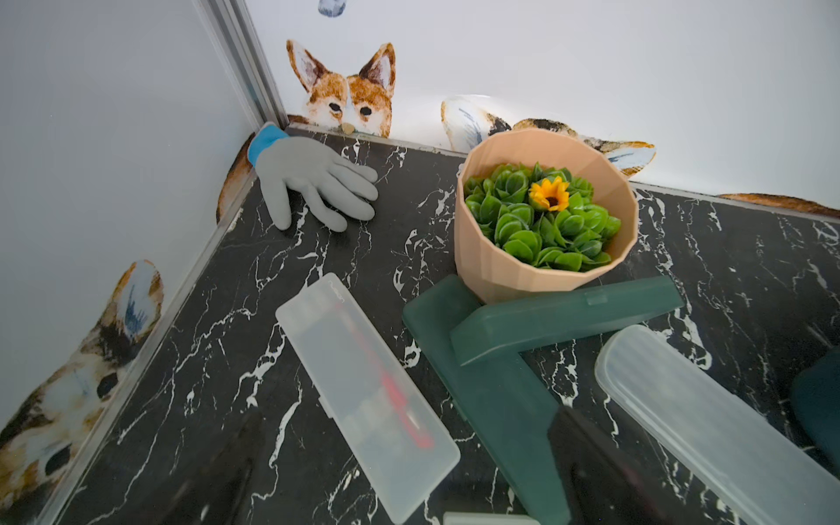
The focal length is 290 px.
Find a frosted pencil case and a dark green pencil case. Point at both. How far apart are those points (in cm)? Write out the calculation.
Frosted pencil case: pixel (364, 399), depth ≈ 24.9 cm
Dark green pencil case: pixel (500, 399), depth ≈ 24.7 cm
Difference across the image ≈ 11.5 cm
Depth difference = 24.9 − 24.7 = 0.2 cm
Distance = √(difference across the image² + depth difference²) = √(11.5² + 0.2²) = 11.5 cm
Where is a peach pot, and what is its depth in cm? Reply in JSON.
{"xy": [523, 273], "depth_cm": 20.6}
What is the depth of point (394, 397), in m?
0.251
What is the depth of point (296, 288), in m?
0.318
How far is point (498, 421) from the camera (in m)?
0.239
